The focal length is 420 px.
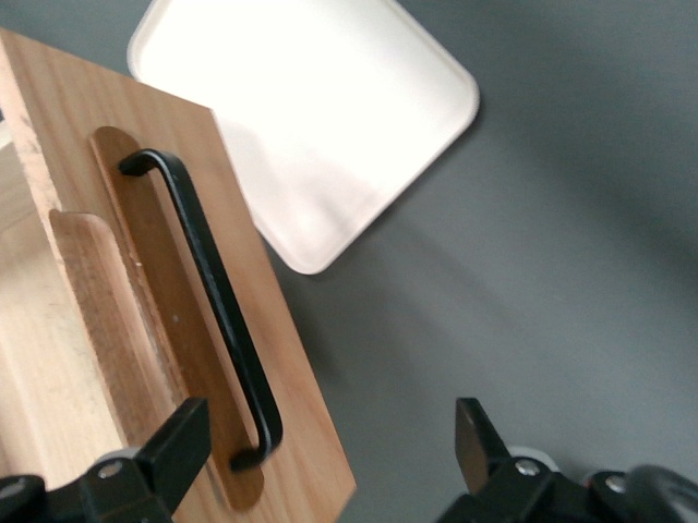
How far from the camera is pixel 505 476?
92mm

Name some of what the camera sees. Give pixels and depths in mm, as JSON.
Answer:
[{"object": "black handle", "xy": [213, 295], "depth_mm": 190}]

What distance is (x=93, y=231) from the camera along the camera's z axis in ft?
0.610

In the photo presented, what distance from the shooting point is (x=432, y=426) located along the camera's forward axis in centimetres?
45.2

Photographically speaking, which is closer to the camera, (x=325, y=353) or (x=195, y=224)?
(x=195, y=224)

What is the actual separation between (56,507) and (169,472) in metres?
0.025

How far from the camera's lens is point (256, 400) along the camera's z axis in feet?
0.618

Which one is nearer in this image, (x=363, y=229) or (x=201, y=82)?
(x=363, y=229)

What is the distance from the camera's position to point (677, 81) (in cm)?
34.6

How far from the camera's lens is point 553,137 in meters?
0.382

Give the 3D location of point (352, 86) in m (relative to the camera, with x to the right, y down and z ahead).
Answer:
(-0.001, -0.185, 0.441)

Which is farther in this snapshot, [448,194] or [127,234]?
[448,194]

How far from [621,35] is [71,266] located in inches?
17.25

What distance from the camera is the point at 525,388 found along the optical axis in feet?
1.359

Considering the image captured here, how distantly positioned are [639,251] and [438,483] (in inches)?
12.24

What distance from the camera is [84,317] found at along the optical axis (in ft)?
0.561

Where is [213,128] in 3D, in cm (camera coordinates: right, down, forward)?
(-9.9, -9.5, 29.5)

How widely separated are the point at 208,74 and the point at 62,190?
0.380m
